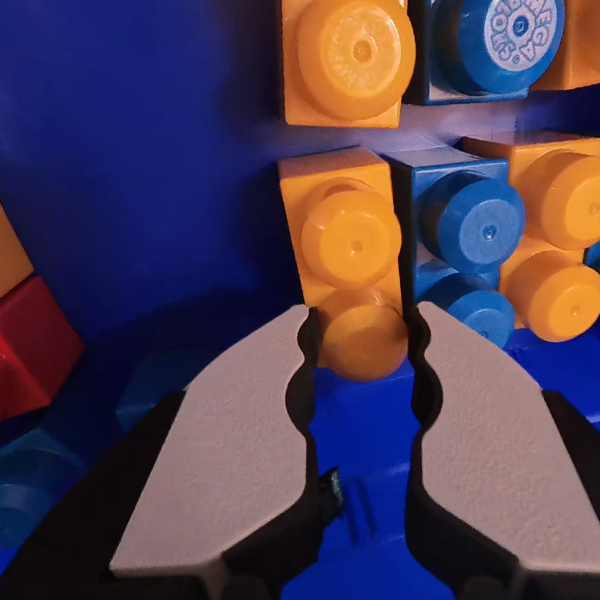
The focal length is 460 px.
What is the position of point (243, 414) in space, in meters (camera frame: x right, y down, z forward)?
(-0.010, 0.022, 0.089)

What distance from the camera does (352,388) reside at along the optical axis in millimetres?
206

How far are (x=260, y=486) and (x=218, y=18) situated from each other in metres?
0.139

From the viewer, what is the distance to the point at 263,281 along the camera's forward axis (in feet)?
0.606

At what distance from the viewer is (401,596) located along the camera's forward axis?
0.412ft

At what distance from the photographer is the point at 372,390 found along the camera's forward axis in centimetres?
20.3

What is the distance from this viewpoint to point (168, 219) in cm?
17.3

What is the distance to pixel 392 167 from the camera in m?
0.149

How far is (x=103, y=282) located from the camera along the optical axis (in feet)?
0.592

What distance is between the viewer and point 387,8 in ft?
0.332

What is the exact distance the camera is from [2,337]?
0.145 meters

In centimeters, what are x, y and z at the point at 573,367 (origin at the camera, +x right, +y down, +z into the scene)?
(12.4, 3.1, 18.9)

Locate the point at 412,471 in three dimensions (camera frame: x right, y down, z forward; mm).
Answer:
(19, 29, 73)
